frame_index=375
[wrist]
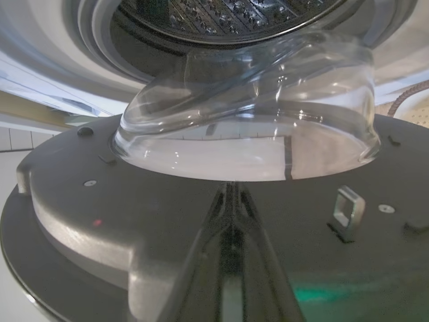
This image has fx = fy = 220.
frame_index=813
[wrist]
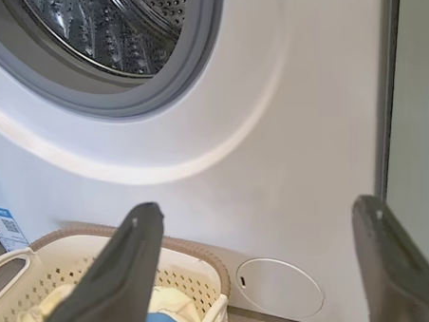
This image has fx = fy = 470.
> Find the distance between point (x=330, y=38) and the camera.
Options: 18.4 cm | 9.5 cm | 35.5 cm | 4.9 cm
35.5 cm
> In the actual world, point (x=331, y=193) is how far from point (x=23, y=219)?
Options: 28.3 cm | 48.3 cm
48.3 cm
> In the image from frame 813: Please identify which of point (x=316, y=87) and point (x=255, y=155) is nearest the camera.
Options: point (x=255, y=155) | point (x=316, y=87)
point (x=316, y=87)
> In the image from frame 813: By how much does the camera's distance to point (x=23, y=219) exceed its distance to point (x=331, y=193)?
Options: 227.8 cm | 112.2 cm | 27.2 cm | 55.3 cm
27.2 cm
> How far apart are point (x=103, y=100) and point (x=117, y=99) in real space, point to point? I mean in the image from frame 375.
2.2 cm
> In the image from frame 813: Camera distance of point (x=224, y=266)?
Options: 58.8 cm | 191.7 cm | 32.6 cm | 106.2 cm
58.8 cm
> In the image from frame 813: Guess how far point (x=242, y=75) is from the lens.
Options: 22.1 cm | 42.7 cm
42.7 cm
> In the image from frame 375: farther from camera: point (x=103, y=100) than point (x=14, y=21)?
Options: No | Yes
Yes
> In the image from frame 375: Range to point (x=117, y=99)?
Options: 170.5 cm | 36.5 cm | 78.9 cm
36.5 cm
